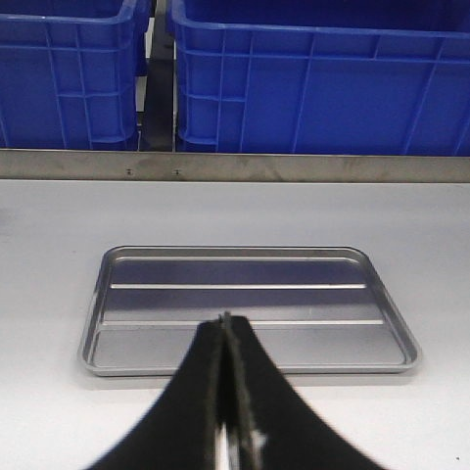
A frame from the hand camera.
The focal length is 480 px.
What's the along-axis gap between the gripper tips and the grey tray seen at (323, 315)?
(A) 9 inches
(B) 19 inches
A
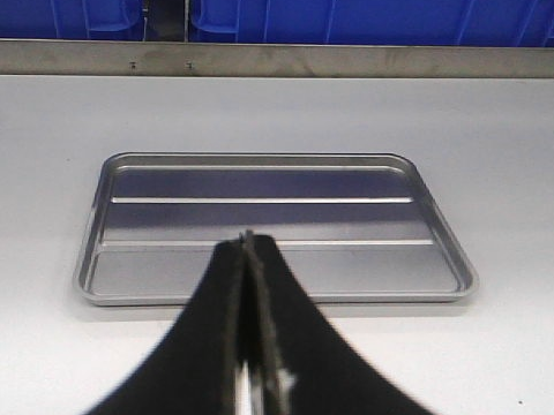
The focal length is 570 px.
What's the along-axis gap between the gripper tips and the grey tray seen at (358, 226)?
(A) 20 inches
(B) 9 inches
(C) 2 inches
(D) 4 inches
B
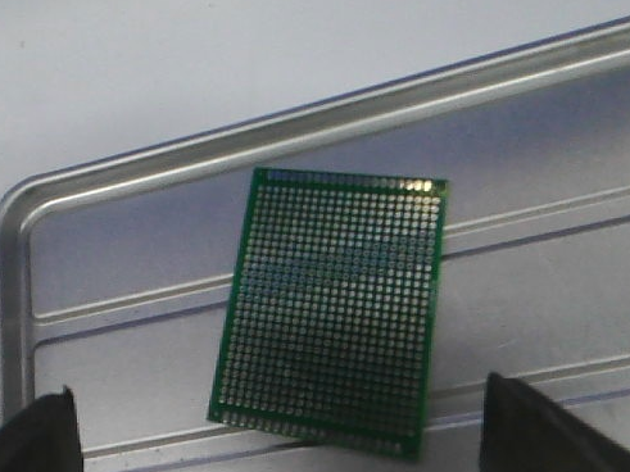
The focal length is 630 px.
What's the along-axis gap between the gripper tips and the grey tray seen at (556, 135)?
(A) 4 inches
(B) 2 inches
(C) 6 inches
A
